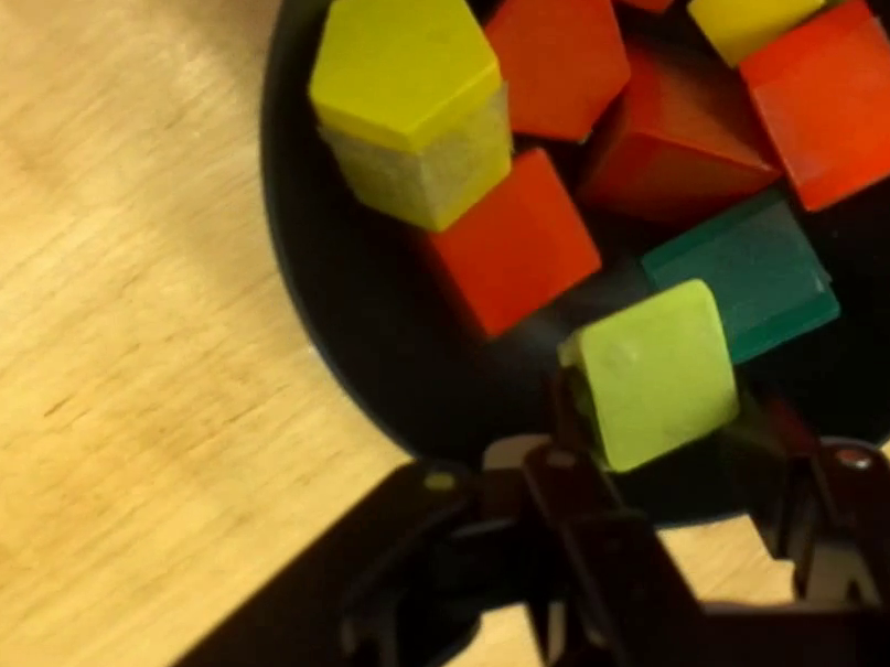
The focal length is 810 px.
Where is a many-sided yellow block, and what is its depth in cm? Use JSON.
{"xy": [406, 61], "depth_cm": 16.2}
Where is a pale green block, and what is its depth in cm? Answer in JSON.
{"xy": [660, 376], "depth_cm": 15.5}
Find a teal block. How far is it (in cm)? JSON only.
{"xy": [747, 265], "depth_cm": 20.7}
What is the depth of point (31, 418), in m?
0.25
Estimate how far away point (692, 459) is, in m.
0.21
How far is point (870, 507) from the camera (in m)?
0.11
